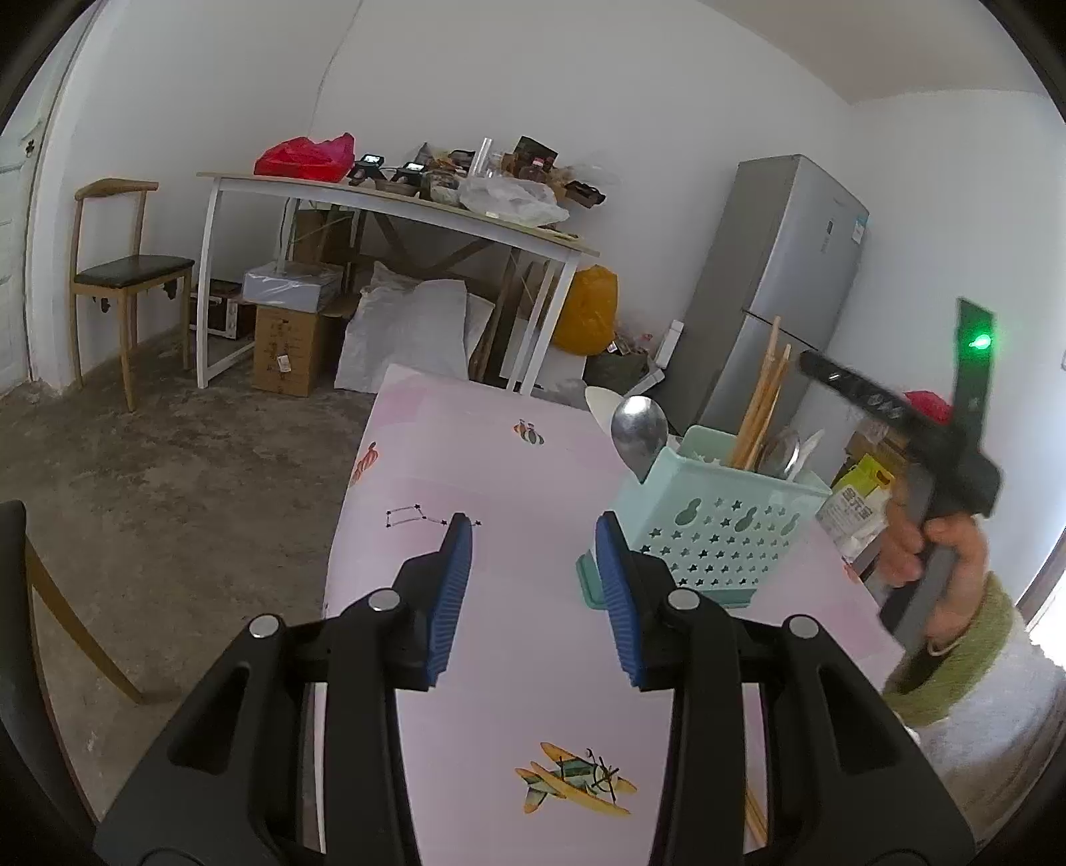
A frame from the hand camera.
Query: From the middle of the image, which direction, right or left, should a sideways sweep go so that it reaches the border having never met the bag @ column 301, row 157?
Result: Right
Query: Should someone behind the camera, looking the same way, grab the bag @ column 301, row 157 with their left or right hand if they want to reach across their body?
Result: Right
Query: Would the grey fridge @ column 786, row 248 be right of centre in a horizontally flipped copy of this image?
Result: No
